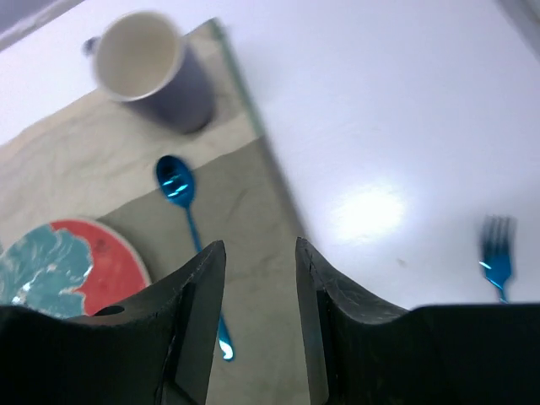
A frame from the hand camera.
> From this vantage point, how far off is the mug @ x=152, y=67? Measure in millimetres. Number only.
284
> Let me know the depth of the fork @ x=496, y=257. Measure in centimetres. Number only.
27.7
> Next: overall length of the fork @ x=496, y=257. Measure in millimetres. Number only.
60
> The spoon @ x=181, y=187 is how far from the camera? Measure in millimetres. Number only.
334
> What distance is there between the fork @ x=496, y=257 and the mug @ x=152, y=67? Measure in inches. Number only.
13.1
